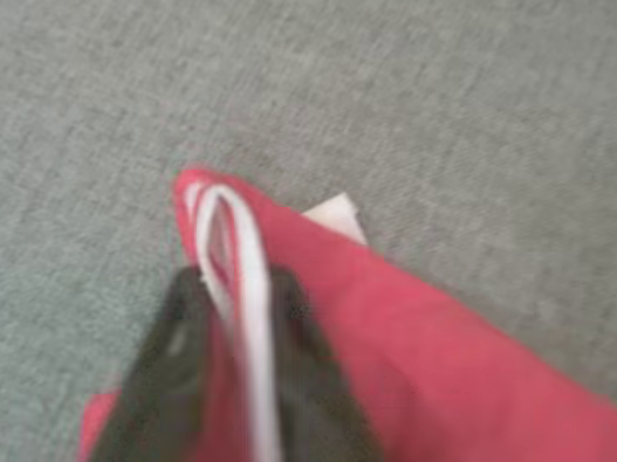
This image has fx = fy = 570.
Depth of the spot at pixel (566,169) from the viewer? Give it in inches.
5.5 in
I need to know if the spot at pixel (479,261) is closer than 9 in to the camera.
Yes
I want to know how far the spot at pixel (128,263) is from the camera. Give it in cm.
11.5 cm
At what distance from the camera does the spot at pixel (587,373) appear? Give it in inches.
5.2 in
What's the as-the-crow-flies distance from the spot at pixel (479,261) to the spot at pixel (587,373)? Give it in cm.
3.4 cm
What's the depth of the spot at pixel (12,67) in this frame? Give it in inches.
4.7 in
